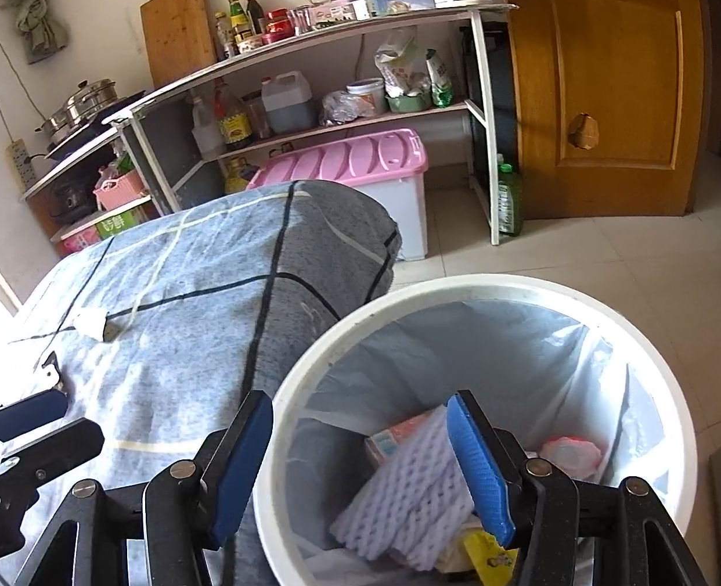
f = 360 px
Q1. Taking the point at <329, 534> as the closer one, how much farther is the point at <253, 87>? Give it in m. Return JSON.
A1. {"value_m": 0.929}

Q2. So how far away from us is the point at <199, 409> in this picture? Give it in m. Return JSON.
A2. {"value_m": 0.205}

Q3. Estimate the distance from the camera to the point at <88, 86>. Give it in m. Return JSON.
A3. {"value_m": 0.854}

Q4. Does the point at <277, 216> lie farther from the camera than the point at <303, 321>? Return JSON.
A4. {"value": true}

